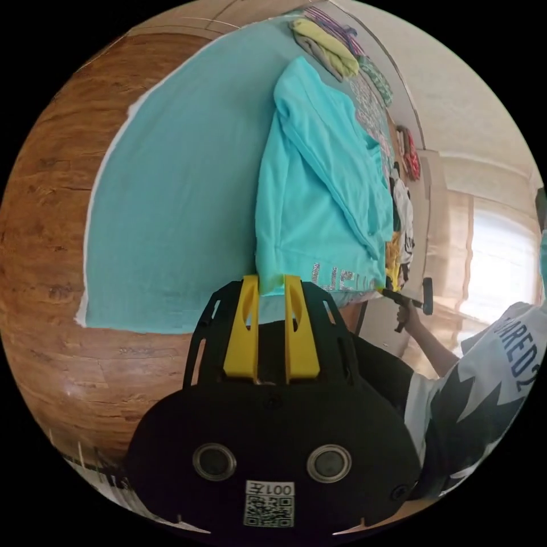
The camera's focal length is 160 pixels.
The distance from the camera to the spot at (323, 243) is 24.4 centimeters.
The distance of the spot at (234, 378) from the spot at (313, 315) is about 5.4 centimeters.
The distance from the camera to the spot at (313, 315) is 8.9 centimeters.
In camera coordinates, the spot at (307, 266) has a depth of 22.0 centimeters.
